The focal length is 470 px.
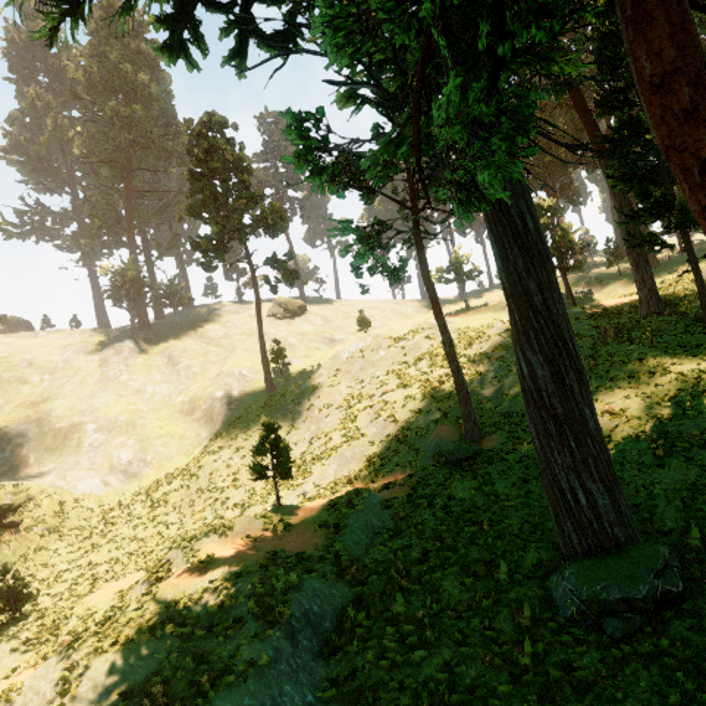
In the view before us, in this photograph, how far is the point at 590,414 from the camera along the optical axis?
11.5 m

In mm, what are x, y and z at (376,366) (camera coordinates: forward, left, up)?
(37323, -2018, -942)

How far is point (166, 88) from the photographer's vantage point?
223 ft

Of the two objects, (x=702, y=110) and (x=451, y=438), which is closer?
(x=702, y=110)

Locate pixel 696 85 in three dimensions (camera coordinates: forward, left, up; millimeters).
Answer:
(3754, -3024, 2349)

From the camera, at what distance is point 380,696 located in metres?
11.0

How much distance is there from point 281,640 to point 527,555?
705cm

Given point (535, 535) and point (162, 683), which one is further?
point (535, 535)

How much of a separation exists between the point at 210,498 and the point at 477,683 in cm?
2403

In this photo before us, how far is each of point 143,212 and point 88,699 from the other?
2820 inches

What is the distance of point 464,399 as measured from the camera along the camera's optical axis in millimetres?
21897

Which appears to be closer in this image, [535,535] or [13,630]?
[535,535]

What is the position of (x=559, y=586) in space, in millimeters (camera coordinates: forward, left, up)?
(11640, -5164, -5736)

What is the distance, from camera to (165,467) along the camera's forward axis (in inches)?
1501

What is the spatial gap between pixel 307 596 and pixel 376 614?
77.6 inches

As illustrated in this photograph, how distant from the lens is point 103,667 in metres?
12.9

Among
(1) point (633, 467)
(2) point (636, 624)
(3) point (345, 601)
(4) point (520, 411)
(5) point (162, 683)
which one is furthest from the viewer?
(4) point (520, 411)

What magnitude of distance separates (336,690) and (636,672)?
6431 mm

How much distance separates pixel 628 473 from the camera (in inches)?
595

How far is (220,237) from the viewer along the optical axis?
128ft

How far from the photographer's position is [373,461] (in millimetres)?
24833

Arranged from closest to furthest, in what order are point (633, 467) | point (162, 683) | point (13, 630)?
point (162, 683)
point (633, 467)
point (13, 630)

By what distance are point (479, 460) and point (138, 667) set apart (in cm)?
1289
